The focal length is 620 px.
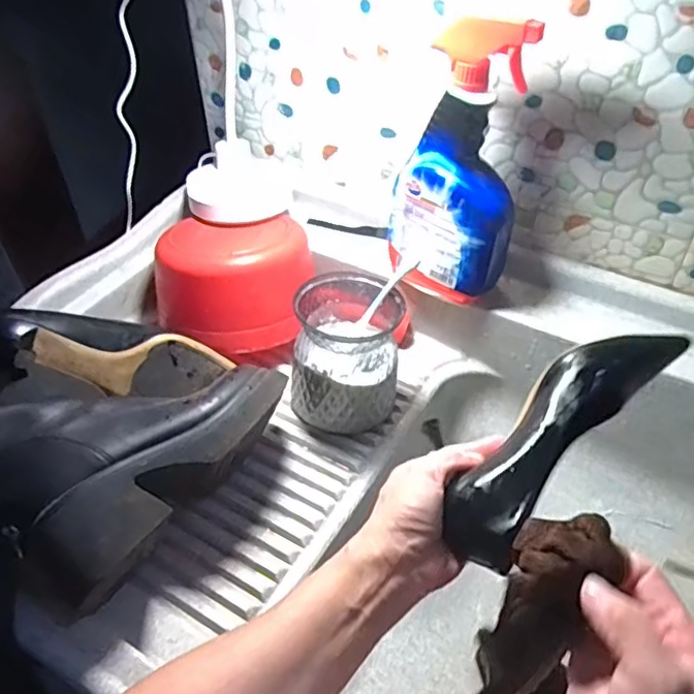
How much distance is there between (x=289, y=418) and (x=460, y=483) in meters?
0.219

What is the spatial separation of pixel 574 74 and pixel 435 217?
0.558ft

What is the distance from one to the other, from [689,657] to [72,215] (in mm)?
1336

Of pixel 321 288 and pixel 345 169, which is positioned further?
pixel 345 169

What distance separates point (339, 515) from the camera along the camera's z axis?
20.62 inches

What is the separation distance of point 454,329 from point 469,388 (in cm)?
7.1

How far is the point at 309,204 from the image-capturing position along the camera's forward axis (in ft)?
2.372

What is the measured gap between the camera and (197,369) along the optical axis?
0.587 metres

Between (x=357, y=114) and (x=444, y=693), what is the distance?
582 mm

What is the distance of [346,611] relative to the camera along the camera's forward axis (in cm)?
37.4

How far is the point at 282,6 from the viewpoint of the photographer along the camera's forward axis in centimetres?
62.6

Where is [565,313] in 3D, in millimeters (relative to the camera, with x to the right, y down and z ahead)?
(223, -34, 627)

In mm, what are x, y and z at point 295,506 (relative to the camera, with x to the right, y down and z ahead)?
(-44, 137, 528)

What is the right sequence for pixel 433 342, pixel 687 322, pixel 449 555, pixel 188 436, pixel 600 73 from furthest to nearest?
pixel 433 342 → pixel 687 322 → pixel 600 73 → pixel 188 436 → pixel 449 555

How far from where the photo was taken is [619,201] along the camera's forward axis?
1.924 feet

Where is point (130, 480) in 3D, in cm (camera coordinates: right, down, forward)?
(-14.8, 9.2, 42.1)

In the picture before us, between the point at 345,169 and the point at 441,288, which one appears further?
the point at 345,169

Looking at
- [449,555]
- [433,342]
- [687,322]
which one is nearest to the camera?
[449,555]

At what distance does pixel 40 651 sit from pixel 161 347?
0.258m

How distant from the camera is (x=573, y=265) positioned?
25.49 inches

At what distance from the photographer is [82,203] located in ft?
4.317

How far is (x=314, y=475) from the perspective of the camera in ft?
1.809

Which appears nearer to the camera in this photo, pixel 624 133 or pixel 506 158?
pixel 624 133
